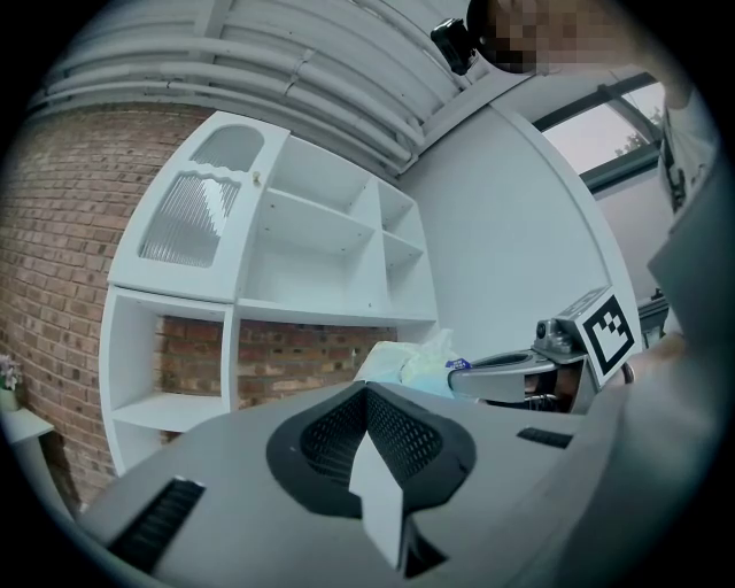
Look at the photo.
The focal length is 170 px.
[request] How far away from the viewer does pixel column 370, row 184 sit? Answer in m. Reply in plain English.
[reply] Pixel column 370, row 184 sits about 0.705 meters away.
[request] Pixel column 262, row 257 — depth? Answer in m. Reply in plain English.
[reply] Around 0.571 meters.
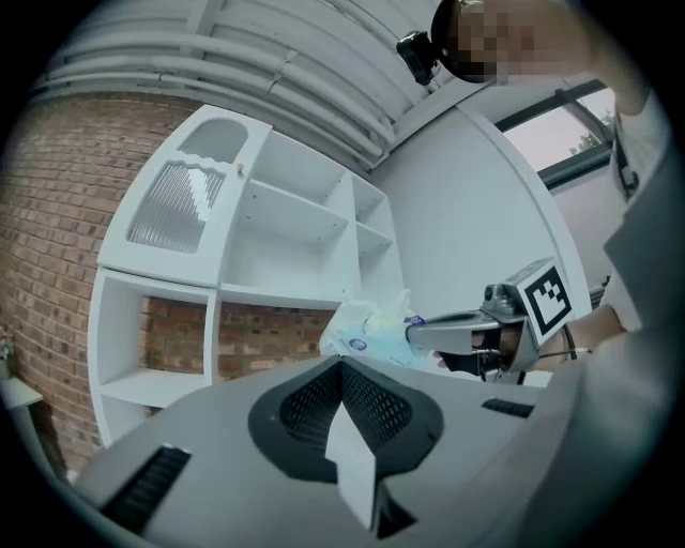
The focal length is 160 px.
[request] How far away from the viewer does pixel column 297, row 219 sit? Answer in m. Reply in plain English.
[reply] Pixel column 297, row 219 sits about 0.588 meters away.
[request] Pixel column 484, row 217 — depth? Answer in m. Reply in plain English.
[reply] Around 0.716 meters.
